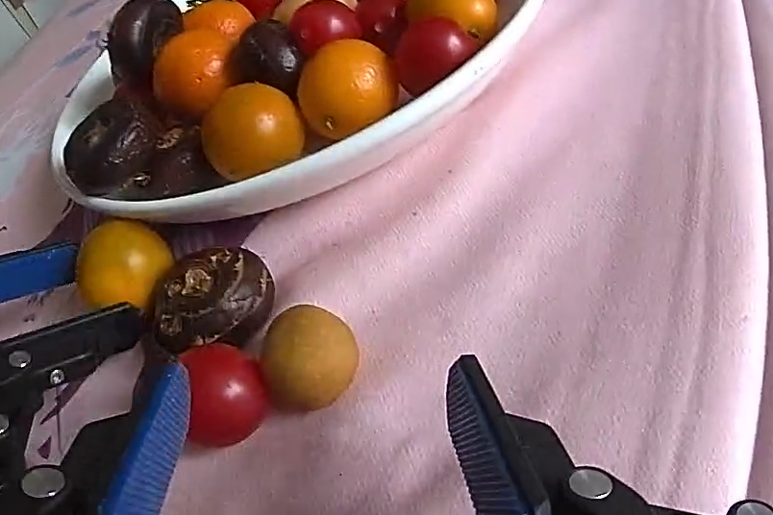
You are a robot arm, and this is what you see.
Does a rightward nudge carry the yellow-orange fruit at [122, 261] away from the centre or toward the centre of the image?
Toward the centre.
Counting pixel columns from the left edge, does the dark brown fruit at [212, 294] come after the middle column?
No.
Would pulling the yellow-orange fruit at [122, 261] toward the tan fruit at [306, 357] mean dragging it to the left in the image?
No.
